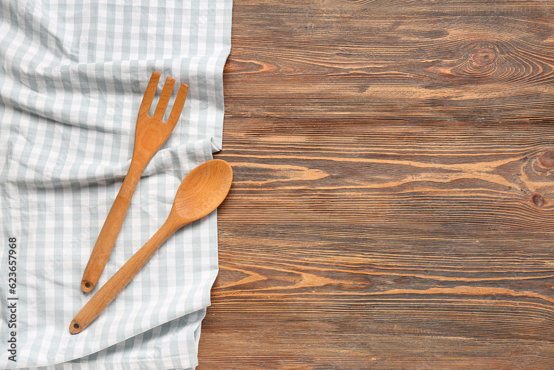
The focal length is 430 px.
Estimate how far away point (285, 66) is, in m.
0.599
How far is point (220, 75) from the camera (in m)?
0.583
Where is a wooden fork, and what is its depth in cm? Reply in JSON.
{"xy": [139, 161], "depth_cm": 56.0}
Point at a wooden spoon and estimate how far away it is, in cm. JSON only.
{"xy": [180, 214], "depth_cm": 55.5}
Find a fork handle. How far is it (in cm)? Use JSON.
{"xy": [111, 227], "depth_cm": 54.8}
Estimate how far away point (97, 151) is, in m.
0.582
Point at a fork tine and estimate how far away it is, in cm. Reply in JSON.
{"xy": [149, 94], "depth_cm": 56.3}
